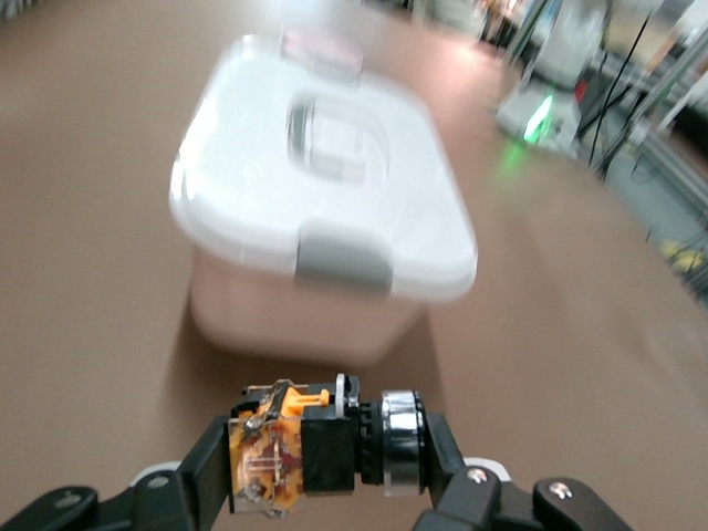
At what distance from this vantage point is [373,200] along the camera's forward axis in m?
0.345

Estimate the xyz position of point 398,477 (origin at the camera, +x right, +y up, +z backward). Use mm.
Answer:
(13, -65, -134)

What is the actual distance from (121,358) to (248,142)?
202mm

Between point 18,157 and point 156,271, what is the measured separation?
0.686ft

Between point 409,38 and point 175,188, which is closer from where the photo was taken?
point 175,188

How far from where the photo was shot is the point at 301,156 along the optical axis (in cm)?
35.7

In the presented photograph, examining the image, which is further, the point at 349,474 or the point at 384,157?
the point at 384,157

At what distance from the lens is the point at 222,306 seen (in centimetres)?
32.3

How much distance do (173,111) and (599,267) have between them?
723 mm

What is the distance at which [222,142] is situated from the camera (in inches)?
13.04

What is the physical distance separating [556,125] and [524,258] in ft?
1.816

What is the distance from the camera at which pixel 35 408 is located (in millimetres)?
299

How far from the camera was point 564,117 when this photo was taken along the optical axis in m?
1.040

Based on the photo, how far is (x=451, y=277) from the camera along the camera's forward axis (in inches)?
12.46

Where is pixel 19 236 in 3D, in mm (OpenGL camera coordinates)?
(-309, 31, -388)

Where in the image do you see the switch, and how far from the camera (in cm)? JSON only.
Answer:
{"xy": [310, 449], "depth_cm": 13.3}

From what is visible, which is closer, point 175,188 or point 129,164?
point 175,188

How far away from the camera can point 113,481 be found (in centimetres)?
28.4
